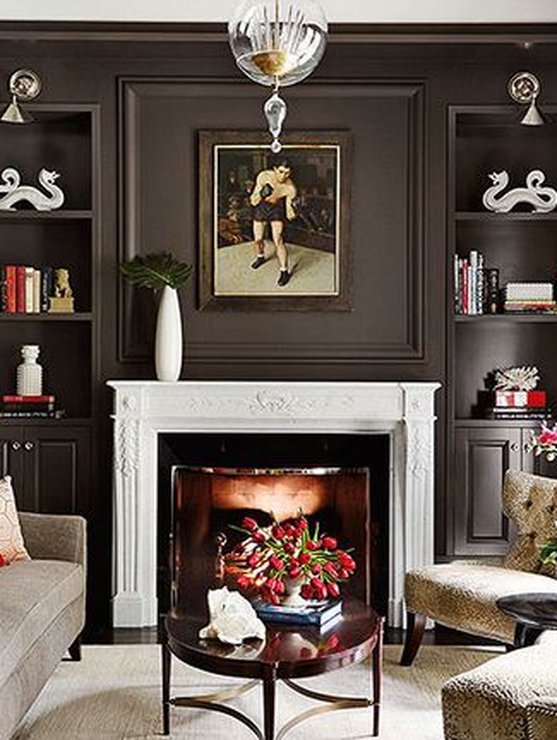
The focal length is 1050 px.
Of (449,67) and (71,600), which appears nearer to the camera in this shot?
(71,600)

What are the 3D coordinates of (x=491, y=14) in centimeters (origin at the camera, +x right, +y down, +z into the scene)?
(100, -167, 493)

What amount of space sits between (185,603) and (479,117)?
2.88 metres

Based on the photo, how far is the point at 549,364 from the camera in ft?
17.7

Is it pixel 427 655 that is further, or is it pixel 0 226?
pixel 0 226

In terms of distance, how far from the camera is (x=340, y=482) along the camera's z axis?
5.13m

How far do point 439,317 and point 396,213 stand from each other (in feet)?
1.84

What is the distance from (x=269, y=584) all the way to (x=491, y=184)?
9.15 feet

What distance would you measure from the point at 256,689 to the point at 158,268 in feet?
6.67

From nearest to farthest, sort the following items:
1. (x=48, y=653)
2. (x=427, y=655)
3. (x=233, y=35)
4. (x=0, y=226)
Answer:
(x=233, y=35)
(x=48, y=653)
(x=427, y=655)
(x=0, y=226)

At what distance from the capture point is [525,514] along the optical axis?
439 centimetres

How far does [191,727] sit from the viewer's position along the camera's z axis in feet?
11.9

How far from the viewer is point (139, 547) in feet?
16.5

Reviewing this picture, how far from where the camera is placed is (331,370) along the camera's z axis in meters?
5.17

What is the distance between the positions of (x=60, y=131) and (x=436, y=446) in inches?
98.1

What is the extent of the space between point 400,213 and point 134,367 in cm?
152

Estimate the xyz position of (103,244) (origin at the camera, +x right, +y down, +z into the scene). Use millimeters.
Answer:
(-859, -619, 5128)

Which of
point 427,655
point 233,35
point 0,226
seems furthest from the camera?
point 0,226

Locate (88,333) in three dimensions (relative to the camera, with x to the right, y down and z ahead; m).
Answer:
(-0.98, -0.19, 5.40)

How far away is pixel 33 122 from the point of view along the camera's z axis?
5.32m

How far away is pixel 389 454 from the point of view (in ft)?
16.7

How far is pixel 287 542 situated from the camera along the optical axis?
3.50m

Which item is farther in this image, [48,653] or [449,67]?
[449,67]
